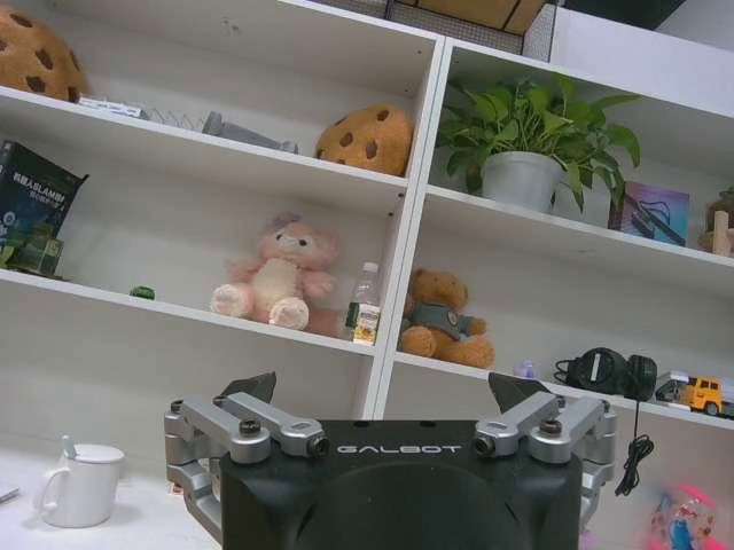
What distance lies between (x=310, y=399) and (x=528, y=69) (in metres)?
0.897

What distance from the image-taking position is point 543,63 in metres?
0.971

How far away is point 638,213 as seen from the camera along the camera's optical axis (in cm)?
103.5

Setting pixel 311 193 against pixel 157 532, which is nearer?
pixel 157 532

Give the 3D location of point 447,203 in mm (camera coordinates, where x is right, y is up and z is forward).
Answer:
(183, 157, 947)

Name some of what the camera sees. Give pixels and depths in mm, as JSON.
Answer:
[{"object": "mug", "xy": [79, 482], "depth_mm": 648}]

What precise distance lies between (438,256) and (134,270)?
74.4 cm

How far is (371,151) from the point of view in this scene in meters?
1.004

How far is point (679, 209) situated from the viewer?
1.047 m

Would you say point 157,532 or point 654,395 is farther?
point 654,395

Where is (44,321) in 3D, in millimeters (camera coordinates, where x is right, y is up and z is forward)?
(-734, -102, 1030)

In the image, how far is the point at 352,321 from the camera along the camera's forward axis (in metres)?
0.959

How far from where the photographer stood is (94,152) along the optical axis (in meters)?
1.085

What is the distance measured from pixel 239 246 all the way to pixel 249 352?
25.7cm

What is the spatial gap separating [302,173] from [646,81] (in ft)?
3.537

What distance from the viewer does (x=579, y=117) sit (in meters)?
0.903

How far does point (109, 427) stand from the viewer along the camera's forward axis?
1.011 metres
